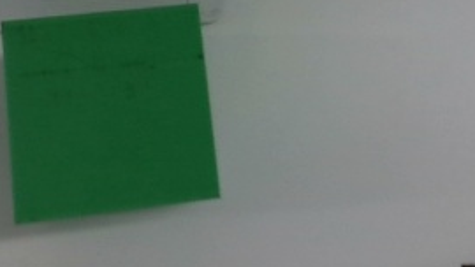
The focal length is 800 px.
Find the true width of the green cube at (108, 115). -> 5 centimeters
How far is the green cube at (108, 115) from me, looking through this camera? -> 21 centimeters
